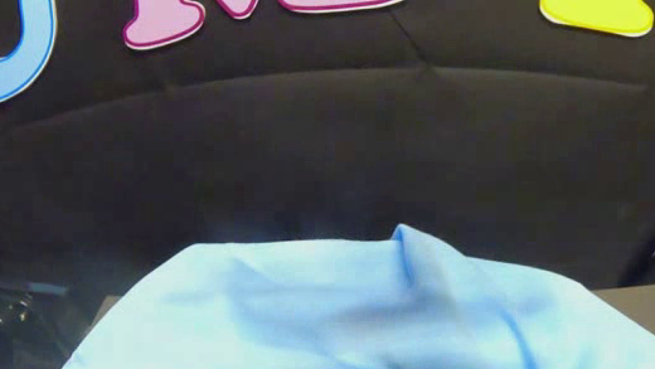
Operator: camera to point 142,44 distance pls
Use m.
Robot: 0.472 m
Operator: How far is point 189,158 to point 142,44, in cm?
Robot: 19.8 cm
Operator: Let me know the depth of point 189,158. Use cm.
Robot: 56.9 cm
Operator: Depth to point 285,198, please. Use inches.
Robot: 23.6 in
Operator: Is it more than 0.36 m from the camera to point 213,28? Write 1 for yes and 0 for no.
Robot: 1
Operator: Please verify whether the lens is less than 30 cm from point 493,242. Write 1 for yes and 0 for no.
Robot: 0
